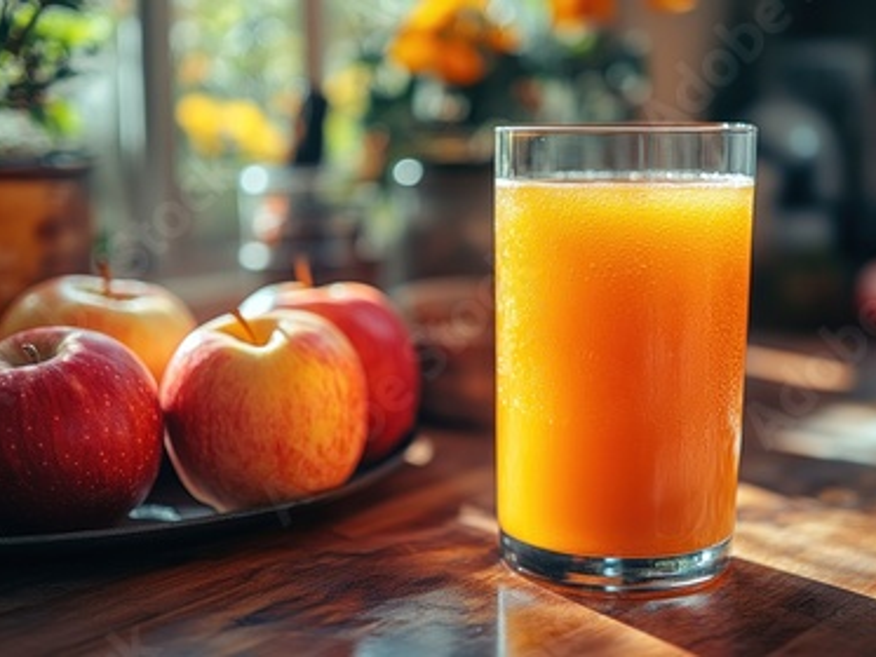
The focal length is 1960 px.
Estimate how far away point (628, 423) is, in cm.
59.4
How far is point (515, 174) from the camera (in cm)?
61.4
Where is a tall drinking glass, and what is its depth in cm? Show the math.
Position in the image: (623, 350)
Opposite edges: (614, 590), (628, 125)
Size in the image = √((628 − 614)² + (590 − 125)²) = 465 px
Physical size ≈ 14.2 cm
Depth = focal length × physical size ÷ size in the image = 1960 × 14.2 ÷ 465 = 59.9 cm
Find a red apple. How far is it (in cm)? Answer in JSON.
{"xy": [52, 430], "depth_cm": 60.9}
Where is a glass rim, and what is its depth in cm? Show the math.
Position in the image: (632, 127)
Opposite edges: (494, 130), (757, 127)
Size in the image = √((757 − 494)² + (130 − 127)²) = 263 px
Physical size ≈ 7.9 cm
Depth = focal length × physical size ÷ size in the image = 1960 × 7.9 ÷ 263 = 58.9 cm
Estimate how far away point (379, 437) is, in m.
0.73
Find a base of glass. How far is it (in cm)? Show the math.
Position in the image: (616, 569)
Opposite edges: (503, 559), (722, 571)
Size in the image = √((722 − 503)² + (571 − 559)²) = 219 px
Physical size ≈ 6.7 cm
Depth = focal length × physical size ÷ size in the image = 1960 × 6.7 ÷ 219 = 60.0 cm
